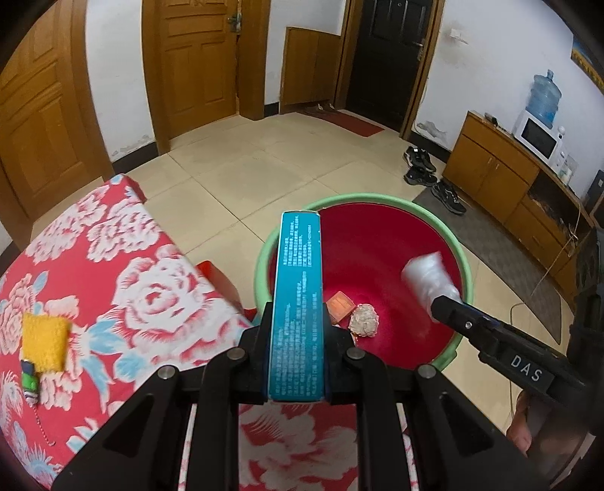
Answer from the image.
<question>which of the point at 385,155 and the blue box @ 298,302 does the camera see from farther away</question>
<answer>It's the point at 385,155.</answer>
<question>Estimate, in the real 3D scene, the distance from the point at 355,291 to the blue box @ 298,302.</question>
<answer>Roughly 378 mm.</answer>
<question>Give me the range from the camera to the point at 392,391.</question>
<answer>57 mm from the camera.</answer>
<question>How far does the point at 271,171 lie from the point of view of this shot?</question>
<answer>1265 mm or so.</answer>
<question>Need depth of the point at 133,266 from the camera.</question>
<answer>177 mm or so.</answer>
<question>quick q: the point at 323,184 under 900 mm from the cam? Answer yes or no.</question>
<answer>no</answer>
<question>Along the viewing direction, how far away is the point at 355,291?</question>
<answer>Its depth is about 443 mm.</answer>
